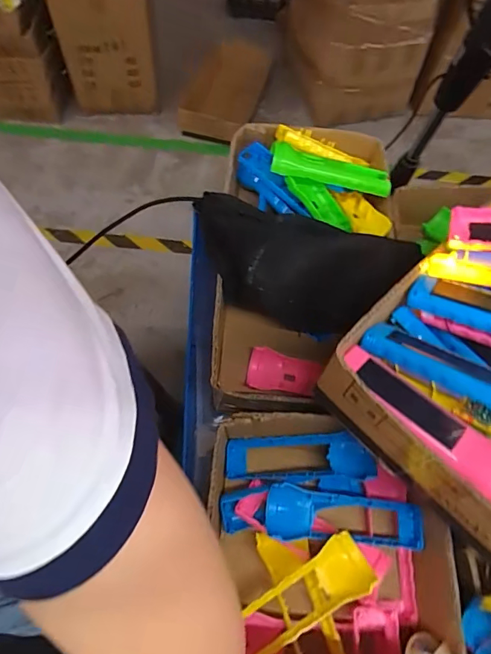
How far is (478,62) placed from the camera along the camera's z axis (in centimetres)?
63.9

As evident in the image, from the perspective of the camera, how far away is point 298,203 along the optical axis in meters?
0.578

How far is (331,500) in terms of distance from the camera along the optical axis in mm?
444

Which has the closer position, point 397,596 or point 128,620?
point 128,620

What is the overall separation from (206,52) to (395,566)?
210.5 cm

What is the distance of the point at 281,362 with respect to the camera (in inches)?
20.77

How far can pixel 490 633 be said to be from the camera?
0.384m

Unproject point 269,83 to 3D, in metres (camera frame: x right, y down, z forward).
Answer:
(0.110, -1.126, 2.013)

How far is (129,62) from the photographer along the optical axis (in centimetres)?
138.1

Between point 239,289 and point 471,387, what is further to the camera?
point 239,289

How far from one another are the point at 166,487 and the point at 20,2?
1.588 m

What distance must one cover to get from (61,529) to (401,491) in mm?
400

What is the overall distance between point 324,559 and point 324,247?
309mm

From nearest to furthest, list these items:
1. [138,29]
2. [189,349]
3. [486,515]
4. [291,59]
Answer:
[486,515] → [189,349] → [138,29] → [291,59]

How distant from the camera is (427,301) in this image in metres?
0.410

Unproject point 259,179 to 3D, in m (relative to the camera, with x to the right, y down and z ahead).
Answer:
(0.019, -0.202, 0.598)

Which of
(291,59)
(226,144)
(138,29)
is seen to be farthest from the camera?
(291,59)

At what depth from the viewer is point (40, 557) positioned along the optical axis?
0.153 metres

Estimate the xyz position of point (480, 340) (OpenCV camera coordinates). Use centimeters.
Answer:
(21.3, 1.2, 39.6)

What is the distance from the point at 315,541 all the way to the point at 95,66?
60.08 inches

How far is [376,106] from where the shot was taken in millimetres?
1537

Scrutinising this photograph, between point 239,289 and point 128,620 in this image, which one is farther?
point 239,289

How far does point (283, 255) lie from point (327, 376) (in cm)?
16.0
